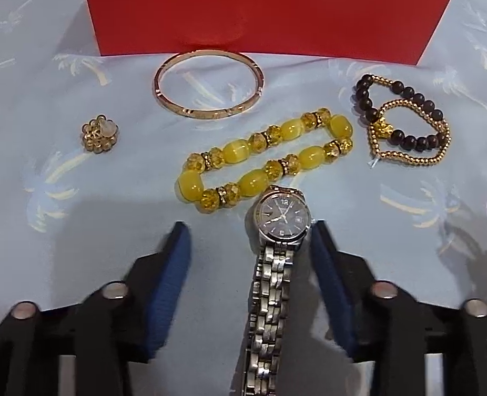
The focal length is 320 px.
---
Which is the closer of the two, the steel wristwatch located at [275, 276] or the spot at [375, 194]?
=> steel wristwatch located at [275, 276]
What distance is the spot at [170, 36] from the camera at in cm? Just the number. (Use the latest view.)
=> 17.2
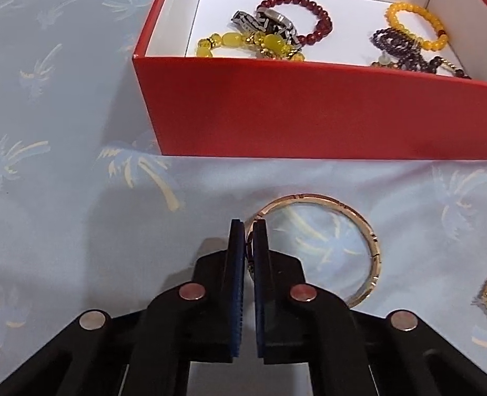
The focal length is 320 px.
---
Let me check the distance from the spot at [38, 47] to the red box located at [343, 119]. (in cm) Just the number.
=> 24.3
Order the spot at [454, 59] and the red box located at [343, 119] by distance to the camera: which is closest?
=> red box located at [343, 119]
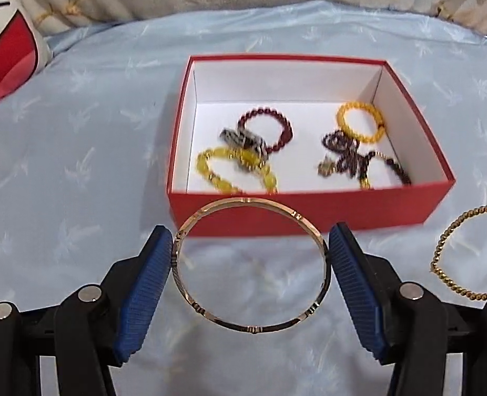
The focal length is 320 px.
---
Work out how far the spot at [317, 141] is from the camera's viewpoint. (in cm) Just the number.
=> 33.7
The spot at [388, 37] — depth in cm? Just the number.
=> 42.4
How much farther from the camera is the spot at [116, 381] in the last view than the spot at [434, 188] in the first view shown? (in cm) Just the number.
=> 4.5
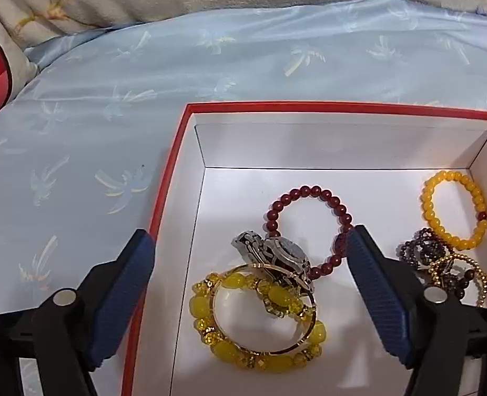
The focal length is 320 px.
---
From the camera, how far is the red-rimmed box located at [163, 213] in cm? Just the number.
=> 16.2
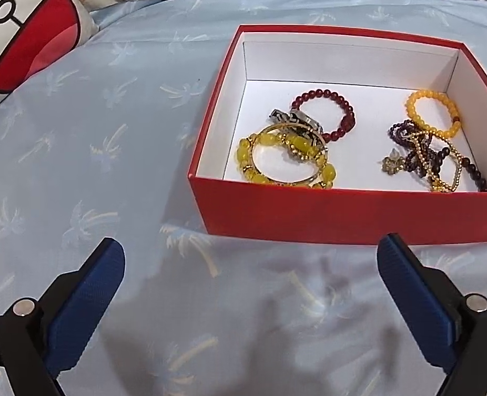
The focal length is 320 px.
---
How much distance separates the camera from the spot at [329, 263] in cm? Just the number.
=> 20.4
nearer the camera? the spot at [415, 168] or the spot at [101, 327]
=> spot at [101, 327]
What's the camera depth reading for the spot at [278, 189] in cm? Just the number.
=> 16.5
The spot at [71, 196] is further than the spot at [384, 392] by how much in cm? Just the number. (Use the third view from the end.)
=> 9.6
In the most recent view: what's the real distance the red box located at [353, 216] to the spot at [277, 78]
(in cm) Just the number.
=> 19.2
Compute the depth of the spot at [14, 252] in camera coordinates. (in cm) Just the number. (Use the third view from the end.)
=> 24.7
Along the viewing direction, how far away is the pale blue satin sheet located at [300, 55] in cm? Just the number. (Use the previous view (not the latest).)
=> 28.4
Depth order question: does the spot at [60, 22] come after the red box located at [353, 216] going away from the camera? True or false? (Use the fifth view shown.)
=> true
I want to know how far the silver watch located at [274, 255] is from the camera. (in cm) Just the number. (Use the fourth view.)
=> 19.0
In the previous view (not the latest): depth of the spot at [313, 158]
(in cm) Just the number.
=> 22.8
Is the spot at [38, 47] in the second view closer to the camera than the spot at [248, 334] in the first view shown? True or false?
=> false
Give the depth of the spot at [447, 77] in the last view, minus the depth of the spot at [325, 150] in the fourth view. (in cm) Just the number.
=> 5.0
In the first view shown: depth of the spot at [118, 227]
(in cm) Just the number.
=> 13.0
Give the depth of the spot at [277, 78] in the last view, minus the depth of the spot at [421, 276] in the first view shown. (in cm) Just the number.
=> 18.4
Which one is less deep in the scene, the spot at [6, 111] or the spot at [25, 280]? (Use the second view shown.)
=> spot at [25, 280]
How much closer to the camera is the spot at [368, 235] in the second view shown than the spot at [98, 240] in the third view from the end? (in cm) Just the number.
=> 11.7
